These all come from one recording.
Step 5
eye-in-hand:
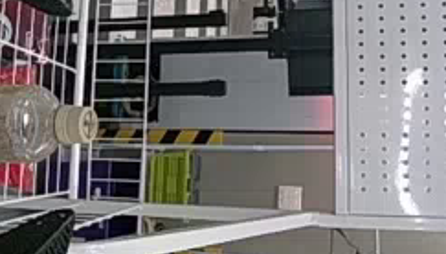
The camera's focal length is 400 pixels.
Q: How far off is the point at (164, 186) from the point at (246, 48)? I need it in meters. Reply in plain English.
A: Straight-line distance, the point at (246, 48) to the point at (164, 186): 0.80 meters.
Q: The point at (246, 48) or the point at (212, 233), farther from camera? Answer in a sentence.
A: Between the point at (246, 48) and the point at (212, 233), the more distant from the lens is the point at (246, 48).
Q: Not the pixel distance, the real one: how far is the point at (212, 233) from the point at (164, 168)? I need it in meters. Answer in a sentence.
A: The distance separating the point at (212, 233) and the point at (164, 168) is roughly 1.58 meters.
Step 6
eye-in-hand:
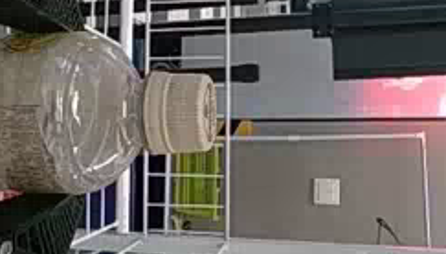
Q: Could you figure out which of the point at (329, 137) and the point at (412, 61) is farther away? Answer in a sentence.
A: Of the point at (329, 137) and the point at (412, 61), the one farther from the camera is the point at (329, 137).
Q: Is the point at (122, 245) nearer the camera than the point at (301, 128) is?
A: yes
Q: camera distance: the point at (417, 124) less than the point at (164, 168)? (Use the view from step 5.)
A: yes
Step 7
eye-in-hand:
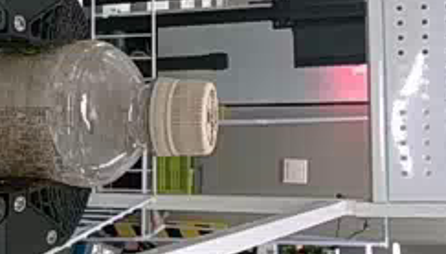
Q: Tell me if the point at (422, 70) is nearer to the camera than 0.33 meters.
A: no
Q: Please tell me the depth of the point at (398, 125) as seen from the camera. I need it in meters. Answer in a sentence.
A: The camera is separated from the point at (398, 125) by 0.42 meters.
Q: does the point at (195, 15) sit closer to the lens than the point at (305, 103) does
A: yes
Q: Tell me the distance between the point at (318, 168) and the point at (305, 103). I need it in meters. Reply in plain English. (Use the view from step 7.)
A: Straight-line distance, the point at (318, 168) to the point at (305, 103): 0.34 meters.
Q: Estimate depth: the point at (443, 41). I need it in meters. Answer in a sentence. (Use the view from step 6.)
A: The z-distance from the camera to the point at (443, 41) is 1.23 meters.
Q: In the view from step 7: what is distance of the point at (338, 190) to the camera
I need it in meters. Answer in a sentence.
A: The depth of the point at (338, 190) is 2.00 meters.
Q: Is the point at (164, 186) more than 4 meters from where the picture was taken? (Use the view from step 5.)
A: no
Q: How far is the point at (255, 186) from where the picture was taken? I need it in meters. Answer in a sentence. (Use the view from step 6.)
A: The camera sees the point at (255, 186) at a depth of 1.99 meters.
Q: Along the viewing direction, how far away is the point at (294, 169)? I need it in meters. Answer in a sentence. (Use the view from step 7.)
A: The point at (294, 169) sits 2.05 meters from the camera.
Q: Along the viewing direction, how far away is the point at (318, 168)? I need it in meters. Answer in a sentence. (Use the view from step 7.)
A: The estimated depth of the point at (318, 168) from the camera is 2.02 meters.
